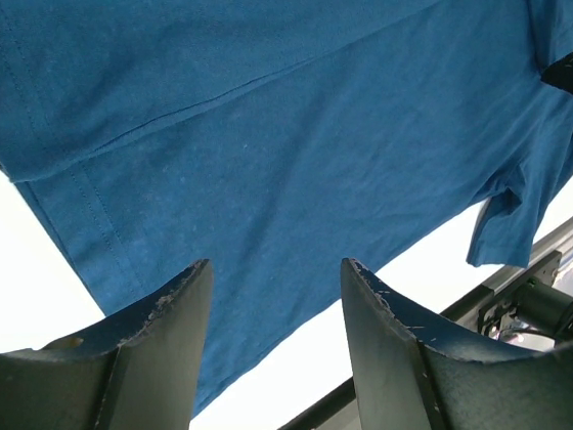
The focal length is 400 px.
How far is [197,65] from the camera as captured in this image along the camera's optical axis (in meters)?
0.20

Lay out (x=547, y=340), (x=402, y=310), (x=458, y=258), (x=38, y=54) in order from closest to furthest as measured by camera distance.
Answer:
(x=402, y=310), (x=38, y=54), (x=458, y=258), (x=547, y=340)

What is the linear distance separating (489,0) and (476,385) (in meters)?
0.36

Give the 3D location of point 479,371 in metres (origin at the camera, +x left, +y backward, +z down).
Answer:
(-0.024, -0.049, 0.019)

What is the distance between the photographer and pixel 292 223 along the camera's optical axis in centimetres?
28.3

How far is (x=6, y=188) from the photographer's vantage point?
175 millimetres

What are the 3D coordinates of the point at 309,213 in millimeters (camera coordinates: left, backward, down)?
(-16, -288, -1)

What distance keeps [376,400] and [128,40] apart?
17.6 cm

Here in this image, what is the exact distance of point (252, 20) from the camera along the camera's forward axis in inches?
8.29

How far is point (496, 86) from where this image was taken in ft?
1.21

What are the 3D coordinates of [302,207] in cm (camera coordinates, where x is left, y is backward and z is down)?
(-1.1, -28.2, -0.5)

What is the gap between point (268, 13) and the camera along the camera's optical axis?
0.704ft

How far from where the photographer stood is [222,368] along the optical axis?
29.2 cm

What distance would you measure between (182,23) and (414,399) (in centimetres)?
18.7

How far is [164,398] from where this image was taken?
8.9 cm

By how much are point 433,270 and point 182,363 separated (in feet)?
1.21

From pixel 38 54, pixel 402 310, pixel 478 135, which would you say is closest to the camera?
pixel 402 310

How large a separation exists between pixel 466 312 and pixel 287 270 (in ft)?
1.03

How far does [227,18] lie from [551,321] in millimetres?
561

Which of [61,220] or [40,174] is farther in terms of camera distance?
[61,220]

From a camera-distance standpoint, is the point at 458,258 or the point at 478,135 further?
the point at 458,258

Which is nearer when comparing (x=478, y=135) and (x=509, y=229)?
(x=478, y=135)

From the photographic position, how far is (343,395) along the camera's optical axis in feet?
1.35
